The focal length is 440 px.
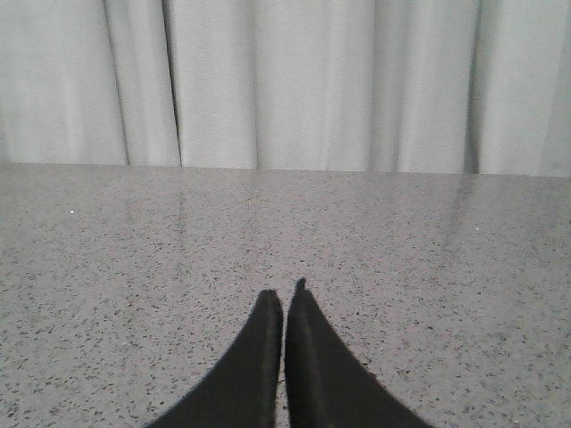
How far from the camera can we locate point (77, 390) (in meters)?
0.228

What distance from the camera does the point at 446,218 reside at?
0.460 metres

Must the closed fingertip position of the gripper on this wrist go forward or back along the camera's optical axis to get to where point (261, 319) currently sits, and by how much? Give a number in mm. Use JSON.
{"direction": "back", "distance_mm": 23}

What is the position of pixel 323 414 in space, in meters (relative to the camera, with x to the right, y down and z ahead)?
(0.005, 0.031, 0.064)

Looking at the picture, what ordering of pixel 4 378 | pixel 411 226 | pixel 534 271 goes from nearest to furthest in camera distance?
pixel 4 378 → pixel 534 271 → pixel 411 226

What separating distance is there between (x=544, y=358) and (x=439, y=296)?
0.075 meters

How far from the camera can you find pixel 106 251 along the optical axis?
376mm

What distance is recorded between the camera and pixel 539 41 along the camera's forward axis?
561 mm

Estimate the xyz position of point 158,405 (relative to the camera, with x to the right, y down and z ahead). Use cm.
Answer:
(-6.3, 10.4, 22.0)

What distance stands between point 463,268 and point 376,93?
32.0 centimetres

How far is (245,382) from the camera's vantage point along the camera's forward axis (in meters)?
0.072

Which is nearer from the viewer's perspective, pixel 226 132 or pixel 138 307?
pixel 138 307

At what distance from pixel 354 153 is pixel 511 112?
21.5 cm

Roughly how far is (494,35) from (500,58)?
3.0cm

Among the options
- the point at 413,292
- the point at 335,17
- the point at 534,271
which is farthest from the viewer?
the point at 335,17

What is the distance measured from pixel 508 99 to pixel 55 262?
1.852 ft

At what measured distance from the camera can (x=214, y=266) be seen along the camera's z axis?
352 millimetres

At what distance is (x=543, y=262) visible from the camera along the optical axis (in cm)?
37.0

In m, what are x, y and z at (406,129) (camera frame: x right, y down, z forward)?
(0.165, -0.091, 0.604)

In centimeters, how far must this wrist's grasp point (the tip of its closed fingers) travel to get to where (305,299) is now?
1.4

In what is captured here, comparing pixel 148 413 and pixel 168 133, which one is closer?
pixel 148 413

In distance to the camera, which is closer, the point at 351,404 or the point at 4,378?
the point at 351,404

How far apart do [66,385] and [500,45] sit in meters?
0.597

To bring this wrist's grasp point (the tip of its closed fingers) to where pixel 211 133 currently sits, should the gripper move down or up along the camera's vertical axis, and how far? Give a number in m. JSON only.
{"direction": "up", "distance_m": 0.119}

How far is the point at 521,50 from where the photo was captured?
1.864 ft

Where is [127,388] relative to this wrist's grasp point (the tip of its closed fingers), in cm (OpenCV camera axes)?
(-8.2, 6.7, 11.4)

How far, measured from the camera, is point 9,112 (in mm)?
603
